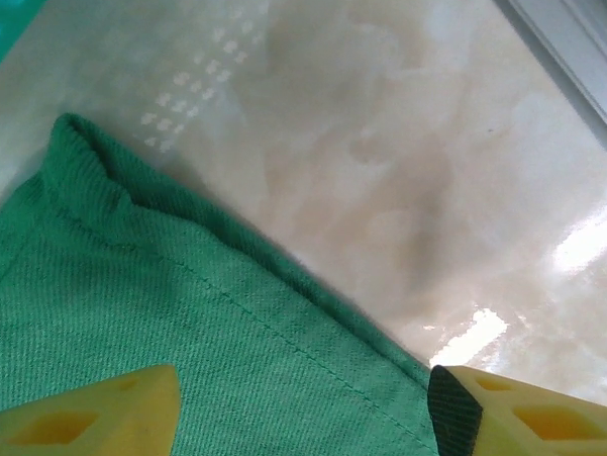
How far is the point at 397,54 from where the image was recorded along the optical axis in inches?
3.66

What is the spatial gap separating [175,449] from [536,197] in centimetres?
12.7

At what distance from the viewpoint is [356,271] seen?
0.107 m

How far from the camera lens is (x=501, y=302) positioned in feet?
0.362

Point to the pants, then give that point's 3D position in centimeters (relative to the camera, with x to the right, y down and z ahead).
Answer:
(183, 329), at (-3.3, 2.8, 11.0)

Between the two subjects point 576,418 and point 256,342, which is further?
point 256,342

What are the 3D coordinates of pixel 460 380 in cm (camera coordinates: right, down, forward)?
(3.1, 3.0, 7.8)

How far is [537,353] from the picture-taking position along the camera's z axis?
11.5 cm

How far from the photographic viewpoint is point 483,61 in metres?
0.094

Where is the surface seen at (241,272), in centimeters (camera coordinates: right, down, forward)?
(-1.6, 1.2, 10.3)

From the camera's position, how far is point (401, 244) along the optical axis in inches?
4.15

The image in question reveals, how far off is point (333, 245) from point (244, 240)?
2.3cm

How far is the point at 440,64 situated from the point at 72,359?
12.6 cm

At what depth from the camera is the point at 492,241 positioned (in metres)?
0.106

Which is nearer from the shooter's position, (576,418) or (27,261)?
(576,418)

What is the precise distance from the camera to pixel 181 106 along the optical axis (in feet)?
0.313

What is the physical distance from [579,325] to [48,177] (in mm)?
148
